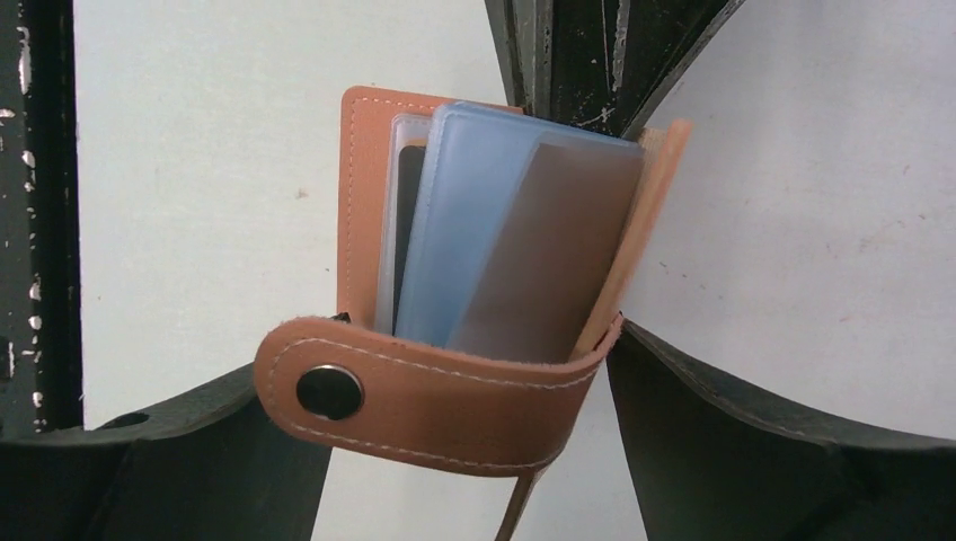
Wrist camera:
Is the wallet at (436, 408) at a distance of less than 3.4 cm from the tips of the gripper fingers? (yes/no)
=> No.
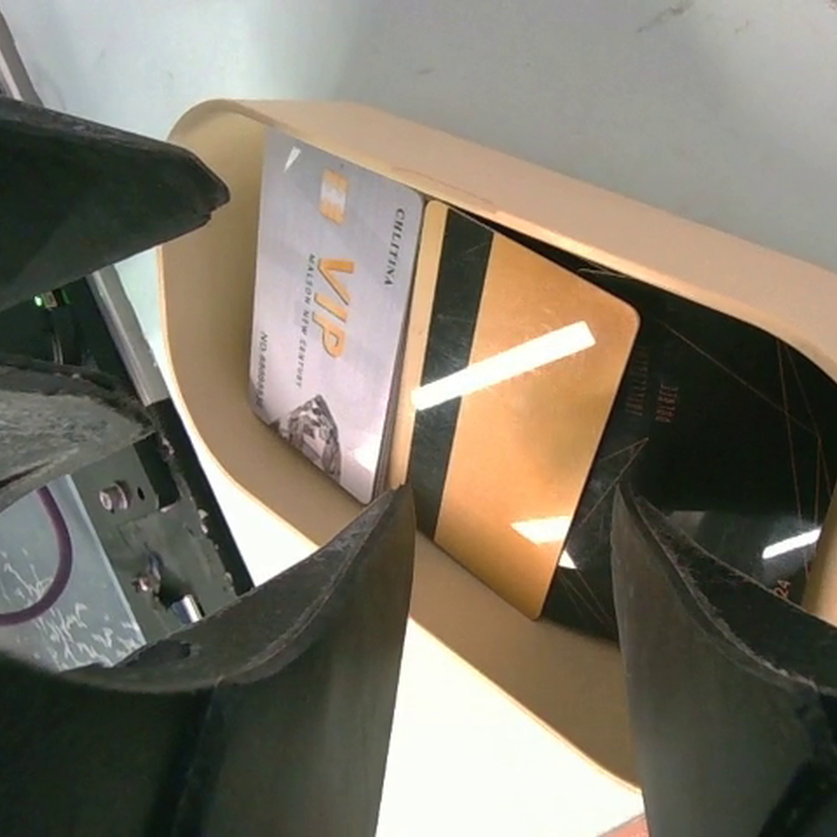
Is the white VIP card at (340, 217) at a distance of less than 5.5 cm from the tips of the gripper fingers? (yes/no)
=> No.
